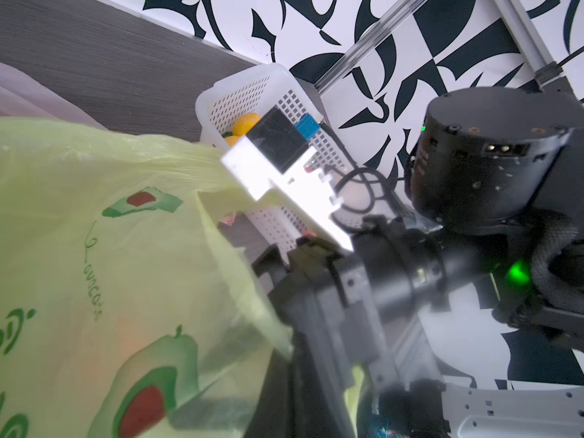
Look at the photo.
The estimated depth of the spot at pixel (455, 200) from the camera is 12.8cm.
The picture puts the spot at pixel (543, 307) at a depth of 13.6cm.
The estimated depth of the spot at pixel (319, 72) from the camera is 76.7cm.
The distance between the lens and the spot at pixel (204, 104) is 30.3cm.
